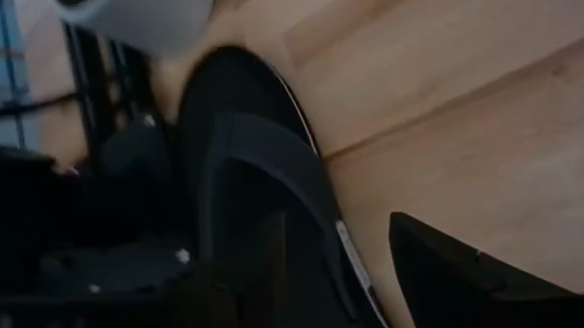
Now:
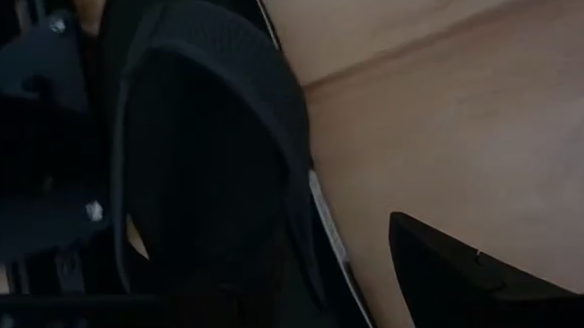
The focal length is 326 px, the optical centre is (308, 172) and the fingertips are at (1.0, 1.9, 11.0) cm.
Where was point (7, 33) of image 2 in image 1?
[109, 128]
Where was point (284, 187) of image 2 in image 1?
[321, 238]
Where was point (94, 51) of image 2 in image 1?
[174, 134]
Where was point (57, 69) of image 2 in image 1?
[151, 153]
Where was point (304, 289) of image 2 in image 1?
[340, 309]
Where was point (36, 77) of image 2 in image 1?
[137, 160]
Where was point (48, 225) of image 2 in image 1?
[148, 268]
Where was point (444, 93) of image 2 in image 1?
[436, 157]
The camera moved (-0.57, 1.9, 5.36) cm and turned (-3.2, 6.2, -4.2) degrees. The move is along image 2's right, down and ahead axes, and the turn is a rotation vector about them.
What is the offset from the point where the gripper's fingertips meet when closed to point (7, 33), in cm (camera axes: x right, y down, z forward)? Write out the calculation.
Same point in image 1: (109, 128)
Lens distortion: small
With the camera's turn undone = (109, 128) rotated by (3.2, -6.2, 4.2) degrees = (59, 88)
Parallax in y = 88 - 33 = 55 px
Pixels from centre = 88 - 172 = -84 px
Depth = (focal length * move down - pixels from centre * move ahead) / parallax = (326 * 1.9 - (-84) * 5.36) / 55 = (619.4 - (-450.24)) / 55 = 1069.64 / 55 = 19.4 cm
Right of the camera ~ -18.1 cm
Down from the camera ~ -8.4 cm
Offset = (right, down, depth) - fingertips = (-18.1, -8.4, 19.4) - (1.0, 1.9, 11.0) = (-19.1, -10.3, 8.4) cm
Between the fingers? no
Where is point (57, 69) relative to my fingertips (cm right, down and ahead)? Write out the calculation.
Same point in image 1: (151, 153)
Lens distortion: small
With the camera's turn undone = (151, 153) rotated by (3.2, -6.2, 4.2) degrees = (107, 119)
Parallax in x = 107 - 57 = 50 px
Pixels from centre = 107 - 308 = -201 px
Depth = (focal length * move right - pixels from centre * move ahead) / parallax = (326 * (-0.57) - (-201) * 5.36) / 50 = (-185.82 - (-1077.36)) / 50 = 891.54 / 50 = 17.8 cm
Right of the camera ~ -13.9 cm
Down from the camera ~ -5.8 cm
Offset = (right, down, depth) - fingertips = (-13.9, -5.8, 17.8) - (1.0, 1.9, 11.0) = (-14.9, -7.7, 6.8) cm
Between the fingers? no
